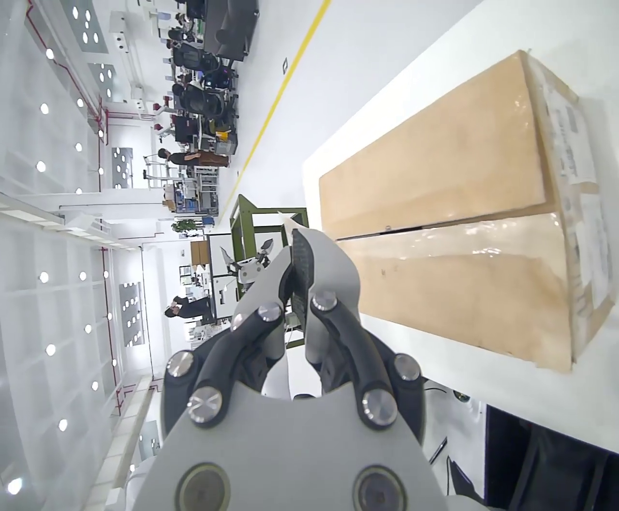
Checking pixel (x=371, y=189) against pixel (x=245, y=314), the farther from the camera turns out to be pixel (x=371, y=189).
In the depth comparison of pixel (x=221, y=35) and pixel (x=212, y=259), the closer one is pixel (x=212, y=259).
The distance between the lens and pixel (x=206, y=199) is 6.02m.
